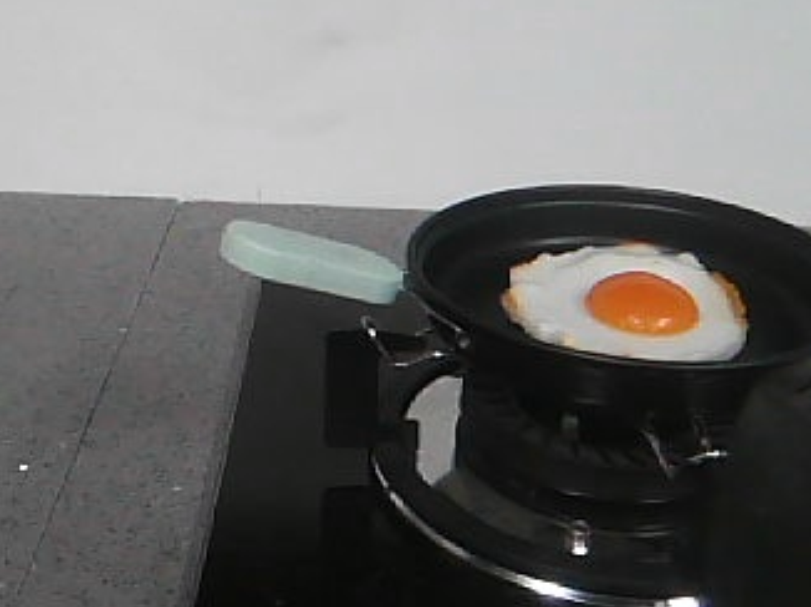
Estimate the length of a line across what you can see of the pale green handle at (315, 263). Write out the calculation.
Real size ≈ 6.2 cm
Opposite edges: (223, 242), (402, 283)
Size in the image = √((402 − 223)² + (283 − 242)²) = 184 px
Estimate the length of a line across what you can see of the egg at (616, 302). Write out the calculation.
Real size ≈ 9.2 cm
Opposite edges: (503, 302), (742, 302)
Size in the image = 742 − 503 = 239 px
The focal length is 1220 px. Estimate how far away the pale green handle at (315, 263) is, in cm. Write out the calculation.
Distance = focal length × real size / size in the image = 1220 × 6.2 / 184 = 41.1 cm
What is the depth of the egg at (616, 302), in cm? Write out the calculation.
Distance = focal length × real size / size in the image = 1220 × 9.2 / 239 = 47.0 cm
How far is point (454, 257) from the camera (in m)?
0.502
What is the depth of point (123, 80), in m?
0.717
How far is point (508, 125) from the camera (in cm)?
72.1
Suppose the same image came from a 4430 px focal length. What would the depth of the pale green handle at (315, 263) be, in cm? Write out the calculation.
Distance = focal length × real size / size in the image = 4430 × 6.2 / 184 = 149.3 cm
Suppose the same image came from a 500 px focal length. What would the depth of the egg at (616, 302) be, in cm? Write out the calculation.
Distance = focal length × real size / size in the image = 500 × 9.2 / 239 = 19.2 cm
